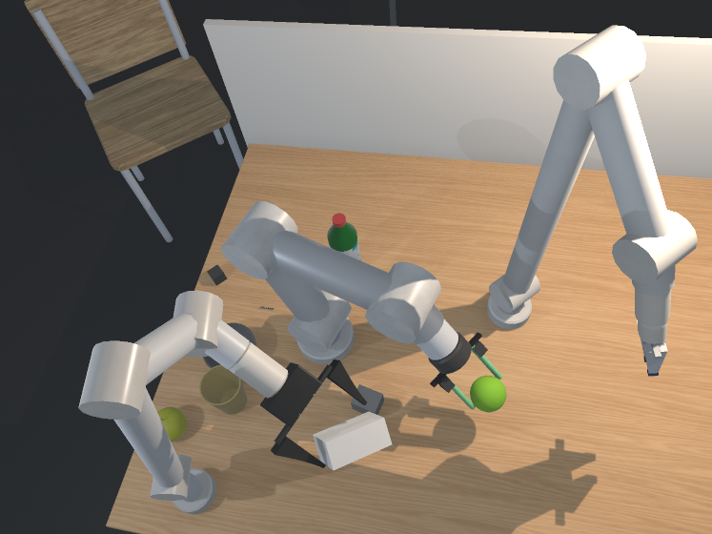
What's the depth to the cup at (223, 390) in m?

1.28 metres.

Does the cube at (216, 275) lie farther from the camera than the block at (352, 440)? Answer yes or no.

Yes.

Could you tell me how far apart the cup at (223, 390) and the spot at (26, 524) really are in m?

1.04 metres.

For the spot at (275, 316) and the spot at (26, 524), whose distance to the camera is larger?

The spot at (26, 524).

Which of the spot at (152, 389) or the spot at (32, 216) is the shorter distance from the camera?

The spot at (152, 389).

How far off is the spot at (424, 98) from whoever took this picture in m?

1.43 metres.

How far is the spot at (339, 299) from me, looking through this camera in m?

1.23 metres.

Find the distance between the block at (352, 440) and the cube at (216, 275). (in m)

0.73 metres.

